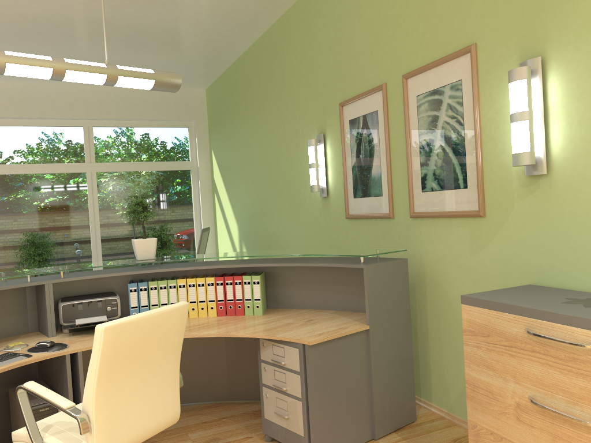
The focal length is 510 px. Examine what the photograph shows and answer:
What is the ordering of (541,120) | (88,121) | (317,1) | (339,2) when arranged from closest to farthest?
(541,120)
(339,2)
(317,1)
(88,121)

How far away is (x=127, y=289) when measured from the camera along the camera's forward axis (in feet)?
12.5

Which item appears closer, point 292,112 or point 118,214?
point 292,112

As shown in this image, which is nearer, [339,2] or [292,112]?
[339,2]

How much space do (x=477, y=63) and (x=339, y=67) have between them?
164 centimetres

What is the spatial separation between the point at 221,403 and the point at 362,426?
4.19ft

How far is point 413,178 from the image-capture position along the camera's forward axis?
3543 mm

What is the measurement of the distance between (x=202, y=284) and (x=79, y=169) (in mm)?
5040

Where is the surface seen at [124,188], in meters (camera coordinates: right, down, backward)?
(-2.68, -0.52, -8.06)

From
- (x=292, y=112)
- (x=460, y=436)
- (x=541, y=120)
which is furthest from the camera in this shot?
(x=292, y=112)

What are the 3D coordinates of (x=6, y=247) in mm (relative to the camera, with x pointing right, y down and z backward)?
(-4174, 371, -7395)

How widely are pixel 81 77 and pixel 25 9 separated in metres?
2.67

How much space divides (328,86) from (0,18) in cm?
334

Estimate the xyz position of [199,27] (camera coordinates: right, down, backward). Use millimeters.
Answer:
(-1049, -2133, -5620)

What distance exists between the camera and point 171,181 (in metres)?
8.35

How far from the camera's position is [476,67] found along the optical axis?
293 cm

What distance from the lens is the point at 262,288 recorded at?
3.68 metres

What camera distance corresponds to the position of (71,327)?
10.8 ft

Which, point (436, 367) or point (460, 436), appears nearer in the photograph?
point (460, 436)

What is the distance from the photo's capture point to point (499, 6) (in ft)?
9.07

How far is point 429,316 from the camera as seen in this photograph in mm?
3484

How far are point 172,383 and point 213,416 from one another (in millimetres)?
1448

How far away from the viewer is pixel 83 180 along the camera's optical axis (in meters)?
7.81
